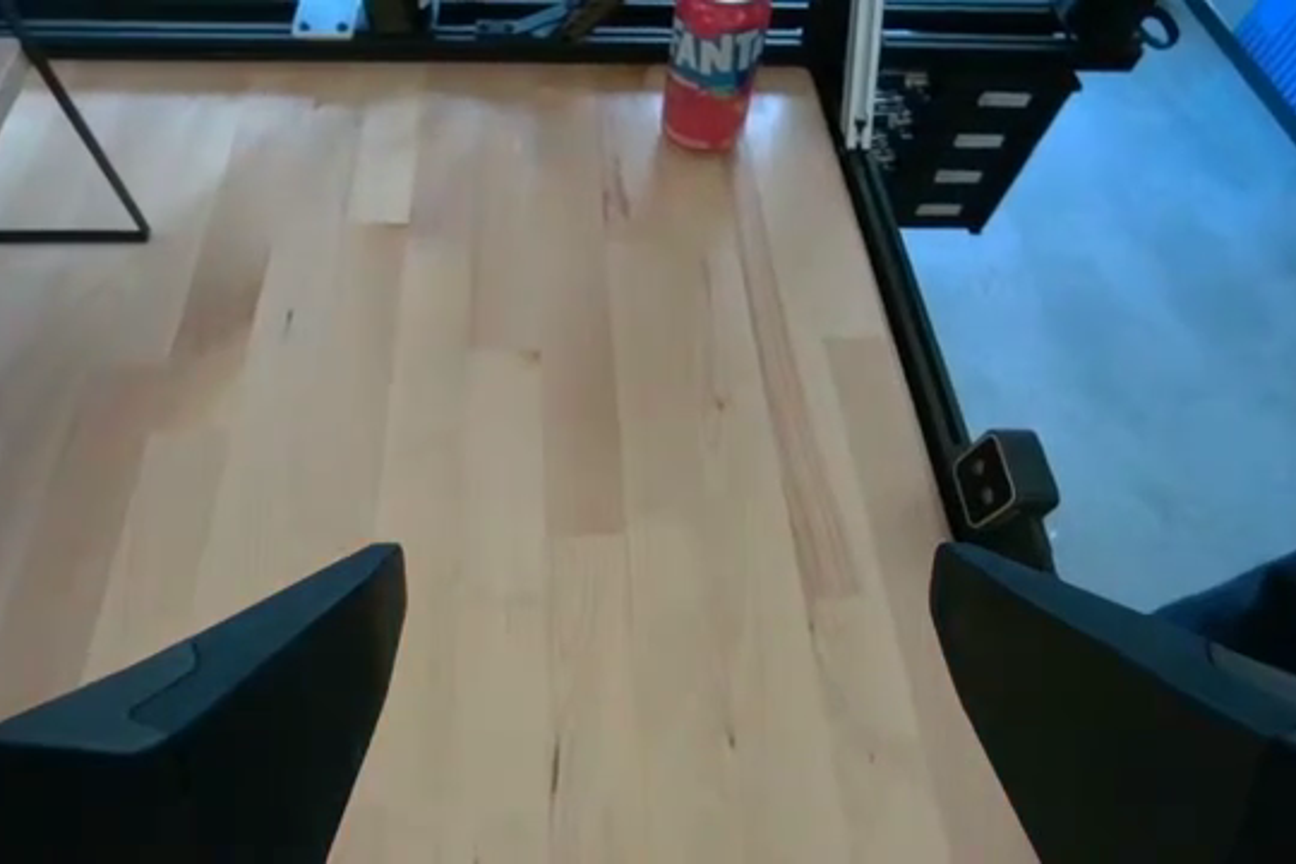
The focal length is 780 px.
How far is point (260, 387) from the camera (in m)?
0.480
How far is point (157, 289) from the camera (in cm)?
51.6
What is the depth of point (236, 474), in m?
0.449
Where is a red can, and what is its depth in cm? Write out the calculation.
Pixel: (711, 51)
Edge pixels: (670, 67), (753, 78)
Span in the image = sqrt((753 - 670)^2 + (78 - 67)^2) = 84 px
True span ≈ 5.9 cm
Distance = focal length * true span / span in the image = 780 * 5.9 / 84 = 54.8 cm
